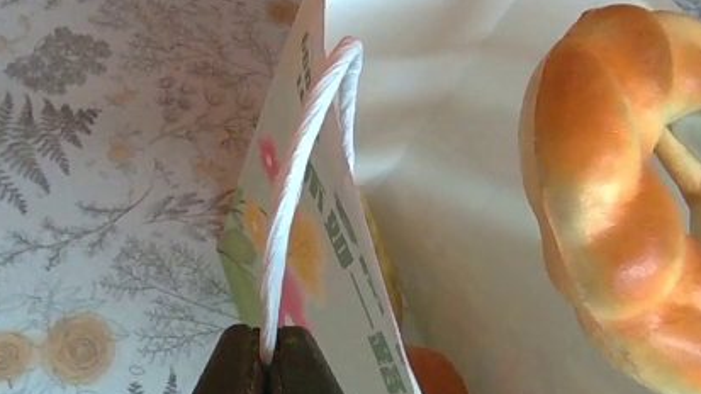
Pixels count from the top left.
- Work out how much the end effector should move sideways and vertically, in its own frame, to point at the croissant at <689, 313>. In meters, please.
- right: 0.097 m and down: 0.032 m
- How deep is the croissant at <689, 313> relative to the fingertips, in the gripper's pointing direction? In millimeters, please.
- roughly 45 mm
